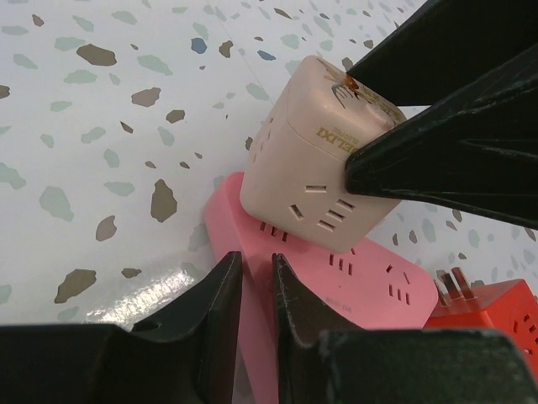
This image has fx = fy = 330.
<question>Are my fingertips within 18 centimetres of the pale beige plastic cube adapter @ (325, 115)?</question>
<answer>Yes.</answer>
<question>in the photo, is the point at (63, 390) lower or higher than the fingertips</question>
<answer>Lower.</answer>
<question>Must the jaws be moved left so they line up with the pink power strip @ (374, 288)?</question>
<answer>No.</answer>
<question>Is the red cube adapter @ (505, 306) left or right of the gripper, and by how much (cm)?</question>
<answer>14.1 centimetres right.</answer>
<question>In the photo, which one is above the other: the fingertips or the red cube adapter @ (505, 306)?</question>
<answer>The fingertips.</answer>
